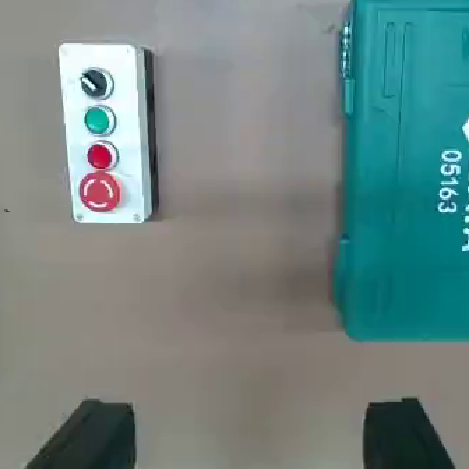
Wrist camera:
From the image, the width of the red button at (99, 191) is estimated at 3.8 centimeters.
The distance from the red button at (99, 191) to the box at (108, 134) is 5.4 centimeters.
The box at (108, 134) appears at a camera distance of 50.7 centimeters.
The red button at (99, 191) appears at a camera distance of 50.8 centimeters.
